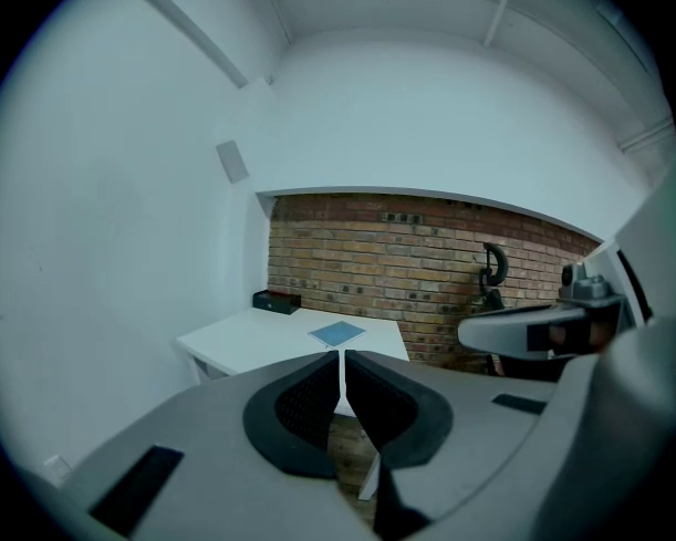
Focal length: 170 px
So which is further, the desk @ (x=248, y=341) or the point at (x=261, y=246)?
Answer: The point at (x=261, y=246).
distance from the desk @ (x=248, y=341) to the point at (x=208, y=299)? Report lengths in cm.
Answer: 42.2 centimeters.
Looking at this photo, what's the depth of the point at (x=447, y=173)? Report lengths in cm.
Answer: 64.2 centimeters.
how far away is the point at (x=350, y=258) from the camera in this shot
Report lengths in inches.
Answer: 35.9 inches.
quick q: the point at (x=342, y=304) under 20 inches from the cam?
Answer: Nope.
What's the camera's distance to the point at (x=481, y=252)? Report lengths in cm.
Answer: 75.7 centimeters.
